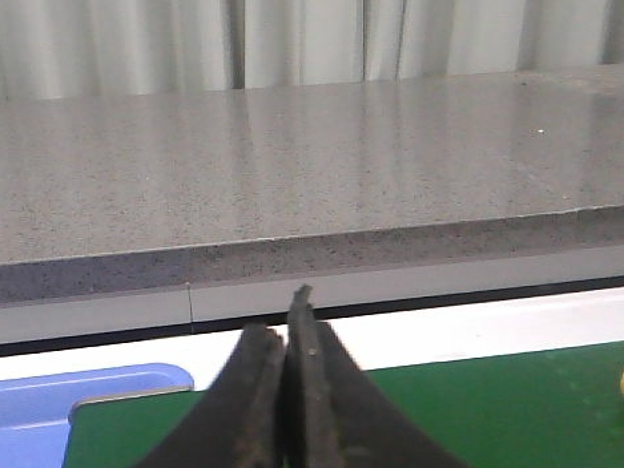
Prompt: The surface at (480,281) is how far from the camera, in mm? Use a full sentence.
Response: Seen from the camera, the surface at (480,281) lies at a depth of 658 mm.

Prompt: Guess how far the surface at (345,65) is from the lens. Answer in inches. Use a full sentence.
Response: The distance between the lens and the surface at (345,65) is 46.8 in.

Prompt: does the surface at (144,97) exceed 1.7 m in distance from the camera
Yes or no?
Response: no

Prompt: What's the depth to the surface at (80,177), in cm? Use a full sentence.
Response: The camera is separated from the surface at (80,177) by 74.7 cm.

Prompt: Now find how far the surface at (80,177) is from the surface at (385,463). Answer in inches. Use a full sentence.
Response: The distance separating the surface at (385,463) and the surface at (80,177) is roughly 29.0 in.

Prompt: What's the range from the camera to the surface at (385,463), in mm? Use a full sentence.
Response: Along the camera's viewing axis, the surface at (385,463) is 69 mm out.

